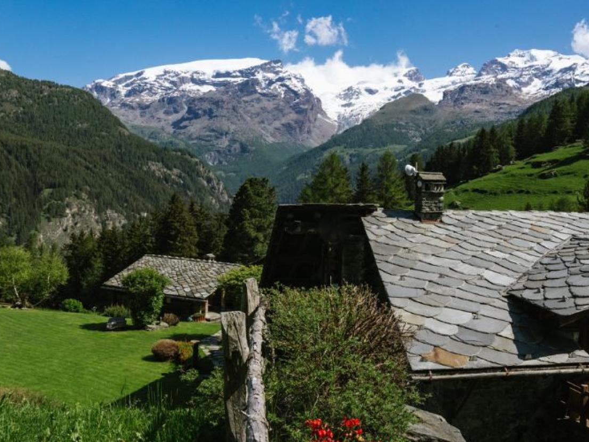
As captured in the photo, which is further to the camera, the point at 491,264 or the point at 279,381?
the point at 491,264

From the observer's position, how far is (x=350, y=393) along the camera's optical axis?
640cm

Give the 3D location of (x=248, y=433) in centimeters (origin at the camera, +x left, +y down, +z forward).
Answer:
(42, 201, 473)

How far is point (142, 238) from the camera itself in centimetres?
7778

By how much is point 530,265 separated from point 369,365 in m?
7.45

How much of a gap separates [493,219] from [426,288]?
4919 millimetres

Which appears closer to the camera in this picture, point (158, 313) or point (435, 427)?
point (435, 427)

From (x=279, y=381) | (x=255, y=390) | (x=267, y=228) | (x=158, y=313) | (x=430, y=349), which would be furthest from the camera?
(x=267, y=228)

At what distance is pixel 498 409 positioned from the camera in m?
10.0

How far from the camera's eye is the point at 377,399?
6.59 m

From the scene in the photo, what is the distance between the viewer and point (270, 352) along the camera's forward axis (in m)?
8.83

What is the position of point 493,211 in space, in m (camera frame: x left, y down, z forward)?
(-6.72, -0.31, 16.10)

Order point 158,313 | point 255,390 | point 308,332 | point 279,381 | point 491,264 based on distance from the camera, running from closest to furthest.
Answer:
point 255,390 → point 279,381 → point 308,332 → point 491,264 → point 158,313

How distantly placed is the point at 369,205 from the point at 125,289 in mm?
43567

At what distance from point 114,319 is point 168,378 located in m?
18.3

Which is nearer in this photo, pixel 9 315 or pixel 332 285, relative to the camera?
pixel 332 285

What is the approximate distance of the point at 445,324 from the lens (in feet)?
34.7

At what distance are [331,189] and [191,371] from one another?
5869cm

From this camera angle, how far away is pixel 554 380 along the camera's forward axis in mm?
10367

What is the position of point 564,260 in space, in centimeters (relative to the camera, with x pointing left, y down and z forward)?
(-701, 102, 1219)

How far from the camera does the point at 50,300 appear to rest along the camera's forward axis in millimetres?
75356

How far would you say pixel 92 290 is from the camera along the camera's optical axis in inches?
2992

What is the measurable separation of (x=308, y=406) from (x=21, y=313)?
51.3m
